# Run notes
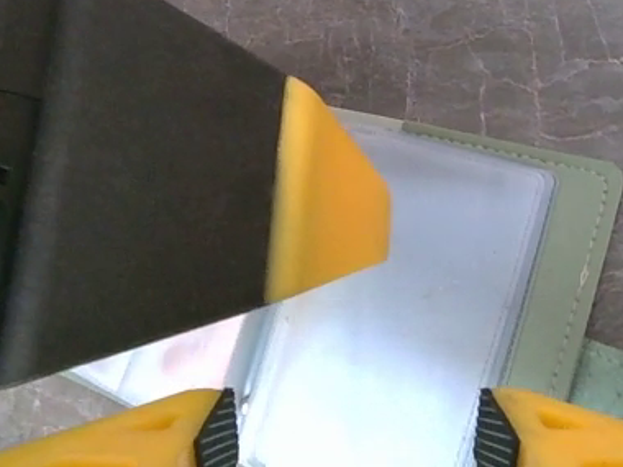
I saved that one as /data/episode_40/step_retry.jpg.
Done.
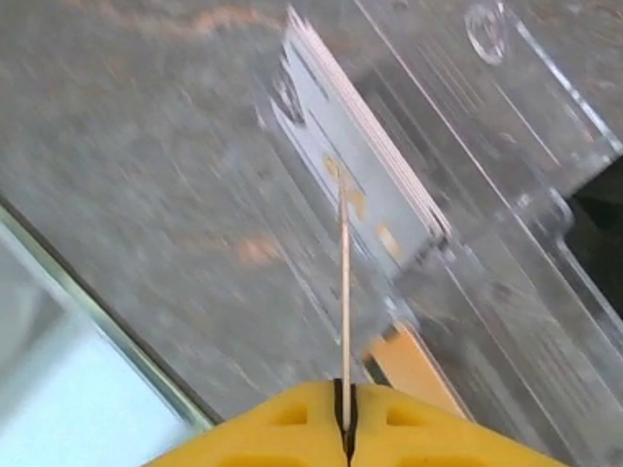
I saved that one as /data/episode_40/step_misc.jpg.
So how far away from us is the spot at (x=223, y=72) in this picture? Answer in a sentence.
Measured from the camera, the spot at (x=223, y=72) is 29.5 cm away.

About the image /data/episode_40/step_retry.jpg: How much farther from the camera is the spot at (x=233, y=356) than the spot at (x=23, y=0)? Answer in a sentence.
The depth offset of the spot at (x=233, y=356) relative to the spot at (x=23, y=0) is 9.1 cm.

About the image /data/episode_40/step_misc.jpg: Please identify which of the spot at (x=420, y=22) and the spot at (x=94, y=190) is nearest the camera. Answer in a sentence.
Of the spot at (x=420, y=22) and the spot at (x=94, y=190), nearest the camera position is the spot at (x=420, y=22).

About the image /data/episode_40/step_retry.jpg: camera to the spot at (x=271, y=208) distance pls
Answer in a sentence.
The range from the camera to the spot at (x=271, y=208) is 9.7 cm.

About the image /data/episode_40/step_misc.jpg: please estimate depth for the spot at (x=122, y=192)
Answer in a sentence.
The z-distance from the camera to the spot at (x=122, y=192) is 29.3 cm.

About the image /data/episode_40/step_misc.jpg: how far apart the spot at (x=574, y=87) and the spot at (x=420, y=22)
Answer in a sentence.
distance from the spot at (x=574, y=87) to the spot at (x=420, y=22) is roughly 9.5 cm

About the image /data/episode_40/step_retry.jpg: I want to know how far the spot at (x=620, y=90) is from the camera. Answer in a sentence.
Relative to the camera, the spot at (x=620, y=90) sits at a depth of 15.2 cm.

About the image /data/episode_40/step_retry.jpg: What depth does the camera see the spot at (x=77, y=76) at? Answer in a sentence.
The spot at (x=77, y=76) appears at a camera distance of 8.8 cm.

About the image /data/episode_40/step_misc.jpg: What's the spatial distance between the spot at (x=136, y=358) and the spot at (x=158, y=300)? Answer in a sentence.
The straight-line distance between the spot at (x=136, y=358) and the spot at (x=158, y=300) is 2.5 cm.

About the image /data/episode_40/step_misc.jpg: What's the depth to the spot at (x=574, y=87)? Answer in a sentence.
The range from the camera to the spot at (x=574, y=87) is 26.5 cm.

